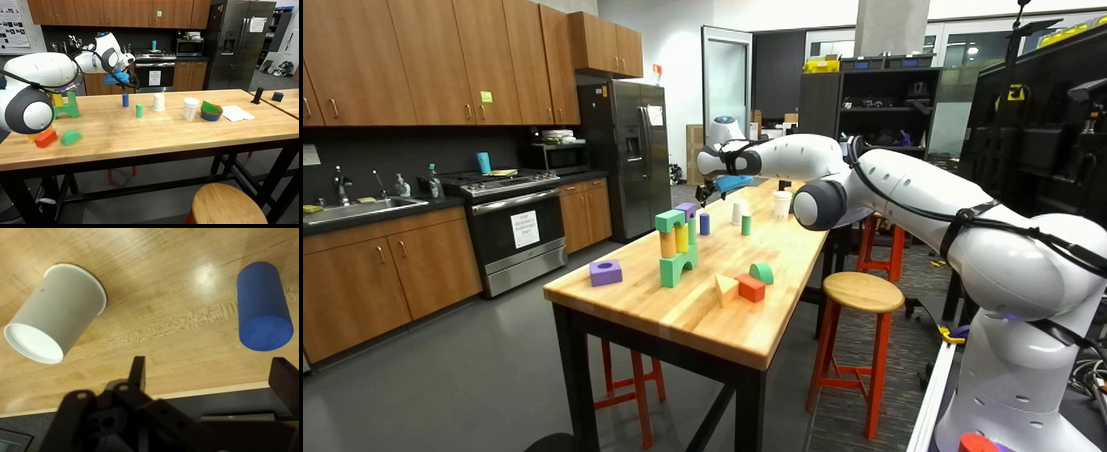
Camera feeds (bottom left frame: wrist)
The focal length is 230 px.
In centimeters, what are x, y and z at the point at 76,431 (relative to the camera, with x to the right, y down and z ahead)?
(-2.7, 3.4, 8.6)

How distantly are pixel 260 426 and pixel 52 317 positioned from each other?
0.20m

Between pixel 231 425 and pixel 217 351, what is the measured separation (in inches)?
8.53

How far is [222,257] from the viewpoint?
20.7cm

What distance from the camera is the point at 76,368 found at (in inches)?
16.49

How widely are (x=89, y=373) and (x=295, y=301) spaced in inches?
13.36

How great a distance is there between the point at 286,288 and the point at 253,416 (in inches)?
85.12

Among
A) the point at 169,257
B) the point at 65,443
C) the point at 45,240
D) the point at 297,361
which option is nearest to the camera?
the point at 65,443

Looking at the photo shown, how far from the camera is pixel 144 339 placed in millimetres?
316

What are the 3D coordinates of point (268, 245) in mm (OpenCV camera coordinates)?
(102, -81, 189)

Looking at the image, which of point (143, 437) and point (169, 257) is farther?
point (169, 257)

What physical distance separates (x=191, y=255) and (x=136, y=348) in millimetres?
161

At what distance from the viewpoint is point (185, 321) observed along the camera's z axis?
0.897 ft

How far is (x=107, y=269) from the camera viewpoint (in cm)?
25.1

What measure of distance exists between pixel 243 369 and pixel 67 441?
275 mm

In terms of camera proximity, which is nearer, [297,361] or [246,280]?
[246,280]

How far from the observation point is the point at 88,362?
0.39 m

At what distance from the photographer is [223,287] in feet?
0.75

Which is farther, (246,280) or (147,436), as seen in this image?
(246,280)

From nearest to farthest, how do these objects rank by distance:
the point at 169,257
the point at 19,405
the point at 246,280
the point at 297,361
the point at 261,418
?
the point at 246,280
the point at 169,257
the point at 297,361
the point at 19,405
the point at 261,418

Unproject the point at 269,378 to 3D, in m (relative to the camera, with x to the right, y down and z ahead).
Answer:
(0.086, 0.028, 0.157)

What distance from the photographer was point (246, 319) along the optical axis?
15.9 centimetres

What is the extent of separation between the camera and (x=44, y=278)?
25.9 cm
